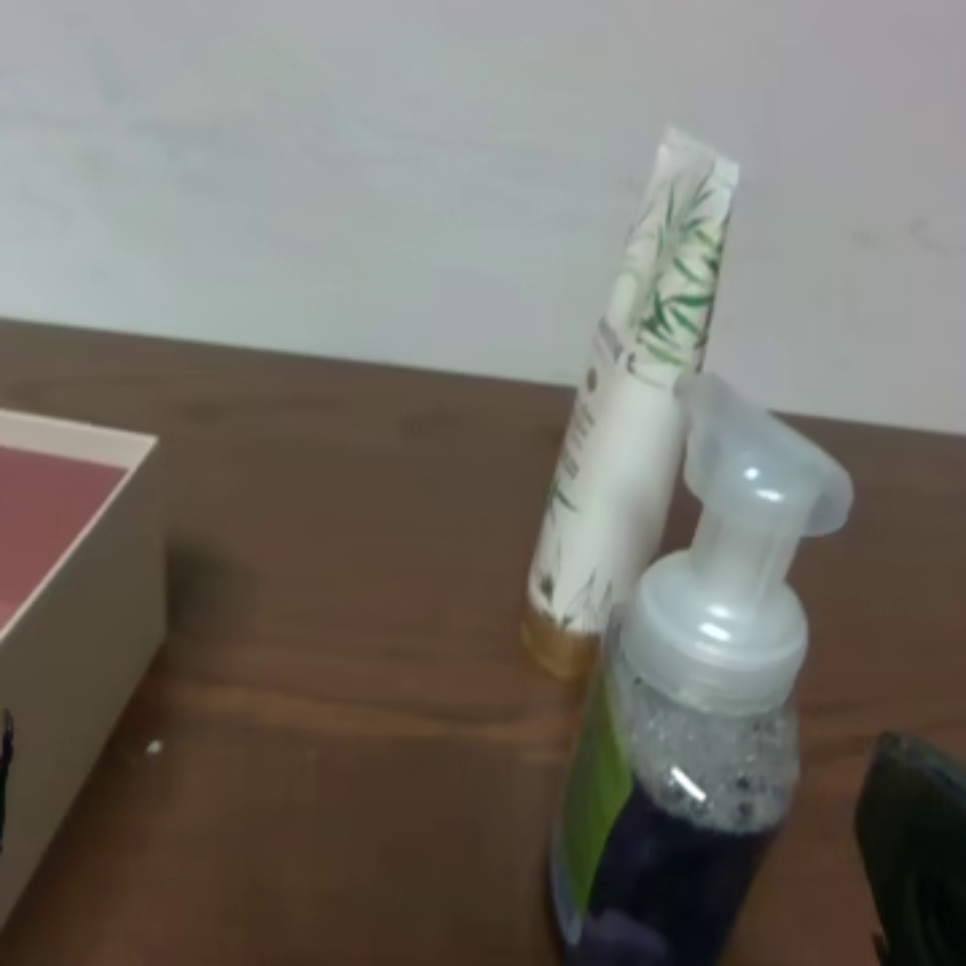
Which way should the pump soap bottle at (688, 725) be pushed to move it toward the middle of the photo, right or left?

Left.

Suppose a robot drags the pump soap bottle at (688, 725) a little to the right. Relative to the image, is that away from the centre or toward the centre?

Away from the centre.

